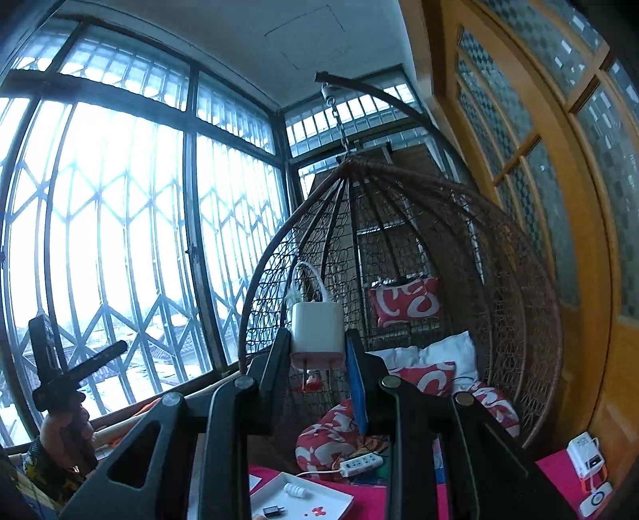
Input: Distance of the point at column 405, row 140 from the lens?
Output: 1.546 m.
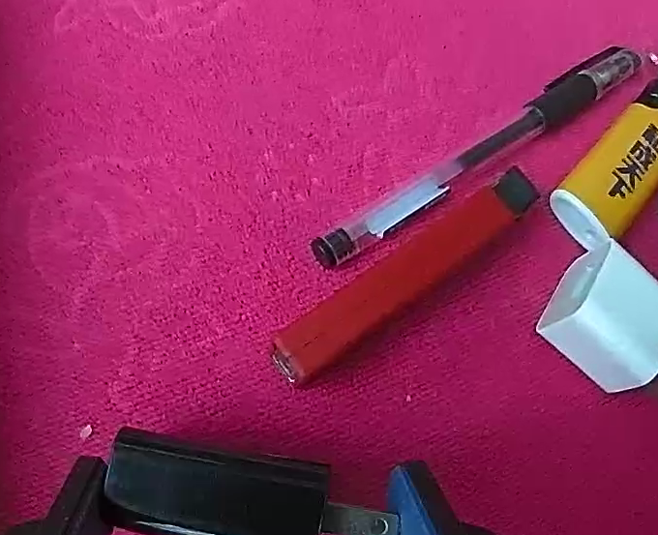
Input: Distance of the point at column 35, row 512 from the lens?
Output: 0.120 m.
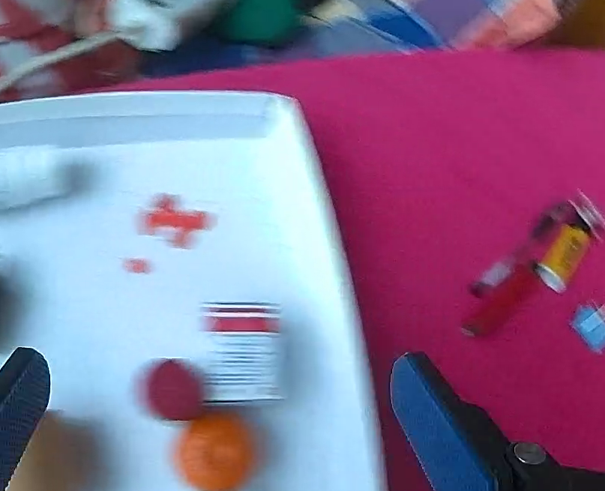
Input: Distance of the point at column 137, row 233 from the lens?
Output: 0.256 m.
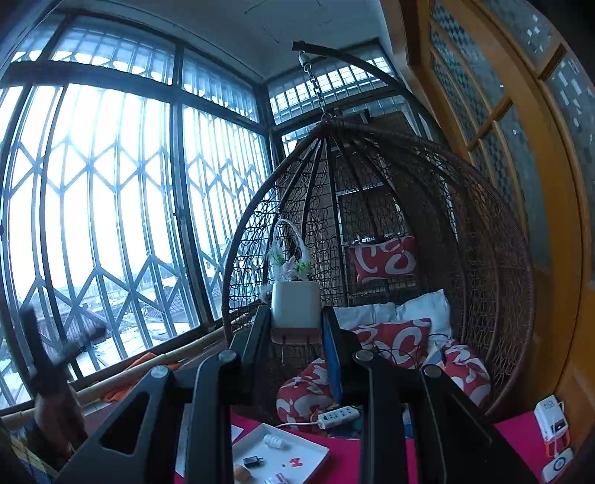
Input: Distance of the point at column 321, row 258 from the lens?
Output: 1.106 m.
